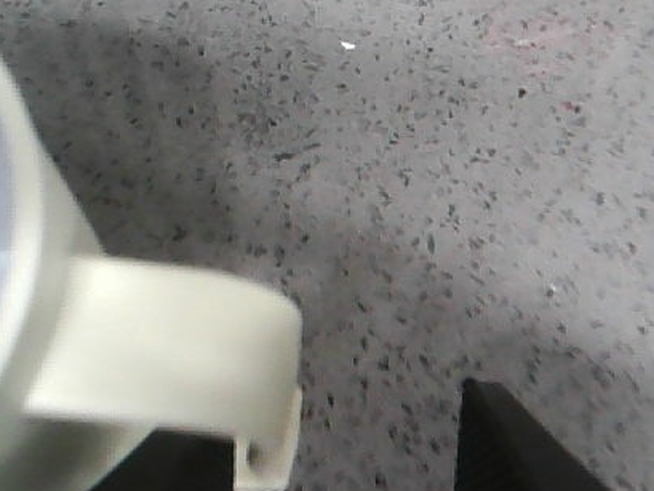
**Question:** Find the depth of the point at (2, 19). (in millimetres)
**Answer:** Around 209mm.

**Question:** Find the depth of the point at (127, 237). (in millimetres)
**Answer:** Around 188mm.

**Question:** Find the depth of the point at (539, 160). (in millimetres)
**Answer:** Around 199mm.

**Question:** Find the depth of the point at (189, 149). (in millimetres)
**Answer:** Around 198mm.

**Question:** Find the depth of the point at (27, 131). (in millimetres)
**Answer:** Around 91mm.

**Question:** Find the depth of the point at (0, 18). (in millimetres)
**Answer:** Around 209mm.

